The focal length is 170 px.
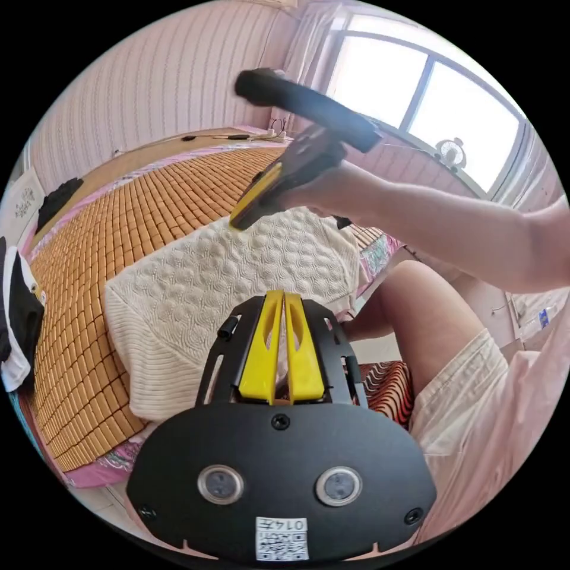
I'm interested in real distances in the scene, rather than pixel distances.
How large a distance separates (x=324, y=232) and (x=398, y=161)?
163.2 cm

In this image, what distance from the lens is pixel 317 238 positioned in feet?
1.10

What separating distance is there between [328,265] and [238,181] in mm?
465

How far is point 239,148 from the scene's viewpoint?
2.468 ft

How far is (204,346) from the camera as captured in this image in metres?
0.21

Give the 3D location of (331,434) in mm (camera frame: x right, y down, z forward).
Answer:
(14, 46, 41)

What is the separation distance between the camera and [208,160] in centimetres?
59.7

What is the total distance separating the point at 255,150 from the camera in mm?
757

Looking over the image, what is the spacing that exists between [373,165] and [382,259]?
60.32 inches

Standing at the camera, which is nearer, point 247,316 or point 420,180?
point 247,316

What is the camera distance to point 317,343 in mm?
82

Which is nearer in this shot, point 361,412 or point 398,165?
point 361,412

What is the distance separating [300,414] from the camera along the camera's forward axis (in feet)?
0.16

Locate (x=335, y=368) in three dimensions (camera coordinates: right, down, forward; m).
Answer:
(0.021, 0.035, 0.070)

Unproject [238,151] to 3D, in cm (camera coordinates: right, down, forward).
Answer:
(-27.7, -77.8, 71.5)

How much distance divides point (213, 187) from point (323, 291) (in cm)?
49.9

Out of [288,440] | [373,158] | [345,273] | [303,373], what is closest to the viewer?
[288,440]

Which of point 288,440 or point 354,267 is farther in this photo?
point 354,267

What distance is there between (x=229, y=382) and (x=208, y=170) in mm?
770

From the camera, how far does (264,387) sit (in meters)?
0.06

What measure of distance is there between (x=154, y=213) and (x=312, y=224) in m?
0.44

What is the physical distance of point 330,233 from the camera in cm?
34.6

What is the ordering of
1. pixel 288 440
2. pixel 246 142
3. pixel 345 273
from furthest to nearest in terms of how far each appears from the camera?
pixel 246 142 > pixel 345 273 > pixel 288 440
